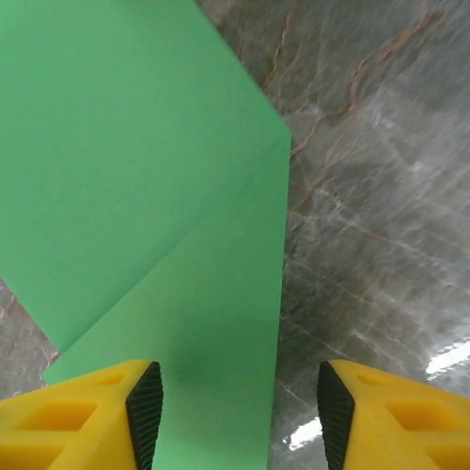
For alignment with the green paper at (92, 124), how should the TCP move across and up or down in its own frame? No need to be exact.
left: 5 centimetres, up: 5 centimetres
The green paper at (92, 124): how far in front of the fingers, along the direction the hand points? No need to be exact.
5 centimetres
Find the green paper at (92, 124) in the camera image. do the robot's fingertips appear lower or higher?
lower
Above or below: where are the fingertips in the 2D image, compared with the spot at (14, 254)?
below
